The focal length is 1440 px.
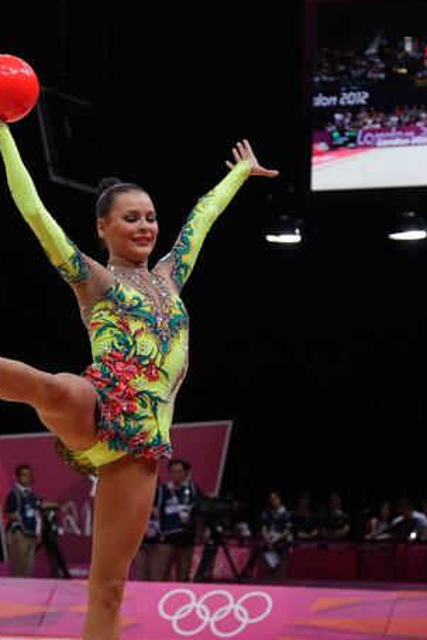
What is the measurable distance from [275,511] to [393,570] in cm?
167

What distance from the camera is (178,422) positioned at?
22.7 meters

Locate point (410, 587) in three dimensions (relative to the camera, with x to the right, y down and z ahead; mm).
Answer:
(2197, 2973, 16000)

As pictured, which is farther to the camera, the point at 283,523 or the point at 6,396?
the point at 283,523

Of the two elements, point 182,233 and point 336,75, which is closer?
point 182,233

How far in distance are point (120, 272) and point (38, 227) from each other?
38cm

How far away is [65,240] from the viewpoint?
4.36m

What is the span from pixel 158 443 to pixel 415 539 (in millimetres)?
13481

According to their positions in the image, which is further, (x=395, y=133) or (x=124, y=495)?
(x=395, y=133)

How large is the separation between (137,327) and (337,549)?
14.0 m

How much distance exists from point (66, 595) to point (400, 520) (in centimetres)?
752

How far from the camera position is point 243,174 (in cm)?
532

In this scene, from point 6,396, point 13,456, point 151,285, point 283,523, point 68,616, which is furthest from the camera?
point 13,456

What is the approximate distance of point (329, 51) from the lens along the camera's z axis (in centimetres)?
1289

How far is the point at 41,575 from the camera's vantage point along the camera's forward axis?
1858 centimetres

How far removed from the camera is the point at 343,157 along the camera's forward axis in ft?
41.8

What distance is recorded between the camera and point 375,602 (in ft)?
33.5

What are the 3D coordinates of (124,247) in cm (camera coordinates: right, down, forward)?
(-28, -23, 461)

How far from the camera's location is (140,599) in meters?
10.9

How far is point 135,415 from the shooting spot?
4328 millimetres

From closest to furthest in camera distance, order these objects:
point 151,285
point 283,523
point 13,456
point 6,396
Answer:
point 6,396 < point 151,285 < point 283,523 < point 13,456

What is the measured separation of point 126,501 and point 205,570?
37.4 ft

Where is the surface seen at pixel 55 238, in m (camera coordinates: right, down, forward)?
(-0.47, -0.24, 4.32)
